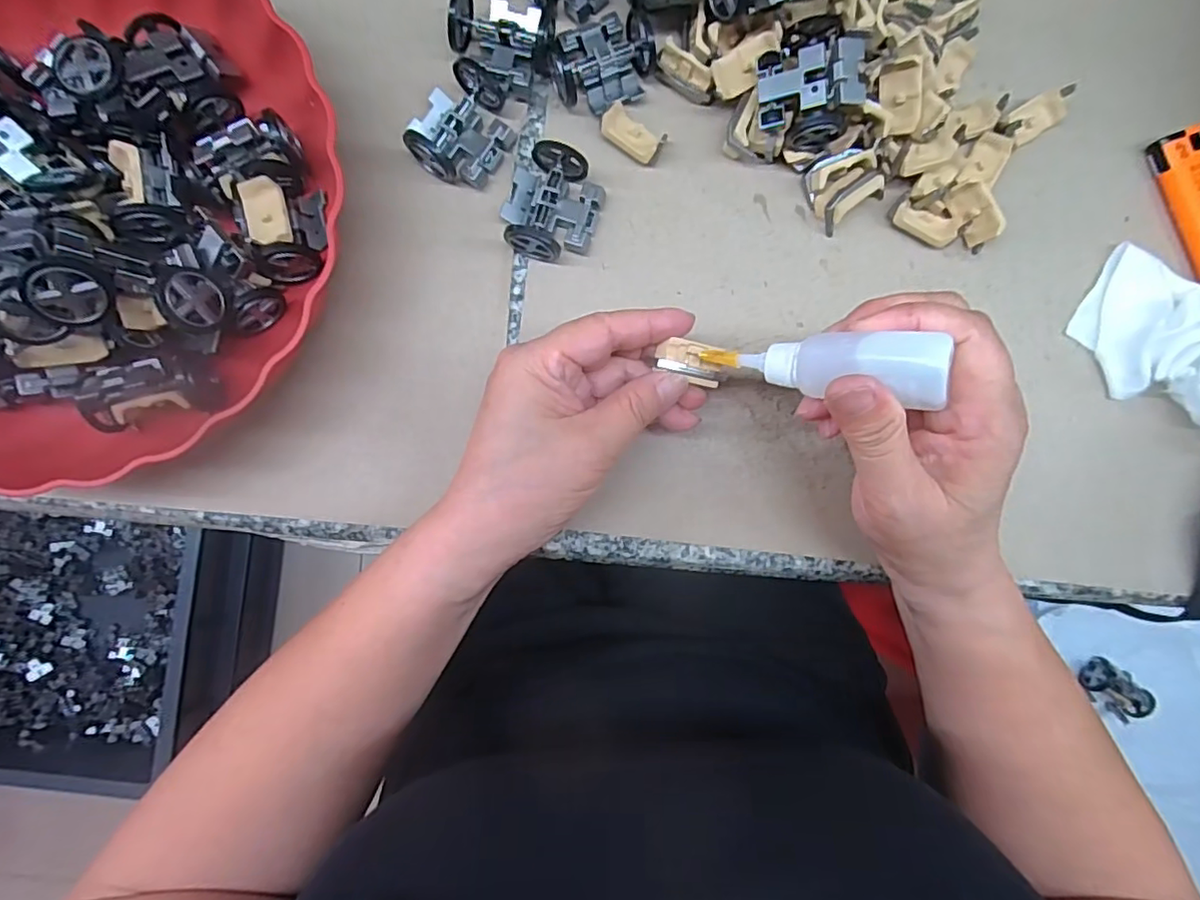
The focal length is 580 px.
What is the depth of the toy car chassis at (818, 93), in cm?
27.1
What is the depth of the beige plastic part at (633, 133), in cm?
29.1
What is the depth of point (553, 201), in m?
0.28
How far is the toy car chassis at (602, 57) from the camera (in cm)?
29.0
